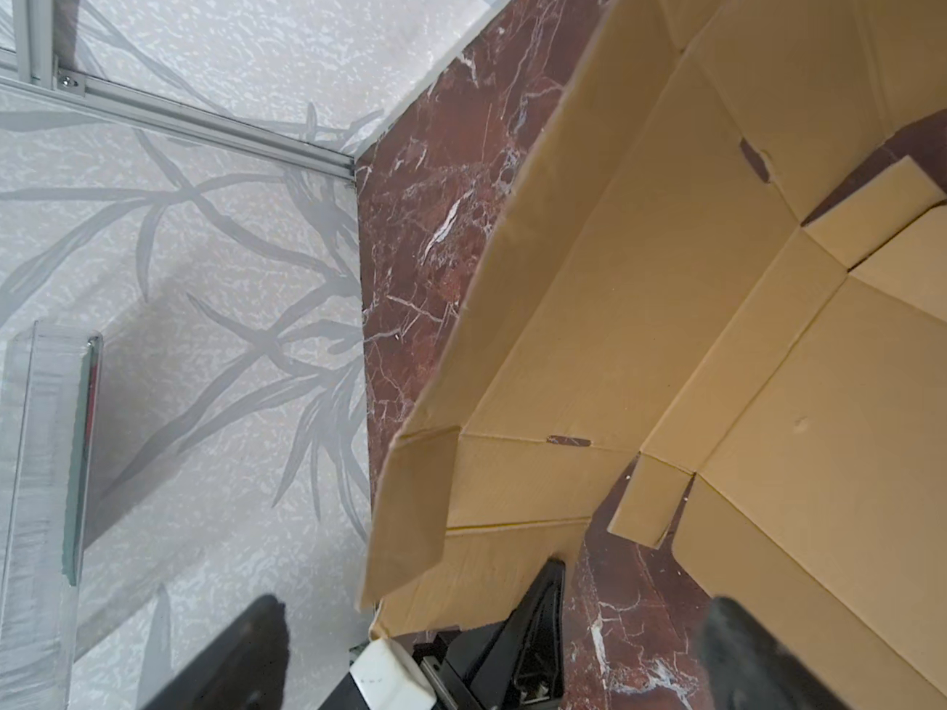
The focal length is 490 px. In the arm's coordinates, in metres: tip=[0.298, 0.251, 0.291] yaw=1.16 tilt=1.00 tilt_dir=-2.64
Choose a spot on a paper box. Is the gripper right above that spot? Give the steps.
Paper box: pixel (903, 427)
Going straight down, the gripper lands at: (881, 471)
Error right in the picture ~ 0.010 m
Error up in the picture ~ 0.022 m
Picture right, in the arm's axes = (cos(yaw), sin(yaw)) = (cos(1.16), sin(1.16)) = (0.399, 0.917)
Picture up, in the arm's axes = (-sin(yaw), cos(yaw)) = (-0.917, 0.399)
Move = error right * picture right + error up * picture up = 0.010 * (0.399, 0.917) + 0.022 * (-0.917, 0.399) = (-0.016, 0.018) m
New position = tip + move = (0.298, 0.251) + (-0.016, 0.018) = (0.282, 0.269) m
Distance to move = sqrt((-0.016)**2 + 0.018**2) = 0.024 m
Lined up (within 0.02 m)? 0.024 >= 0.02, so no
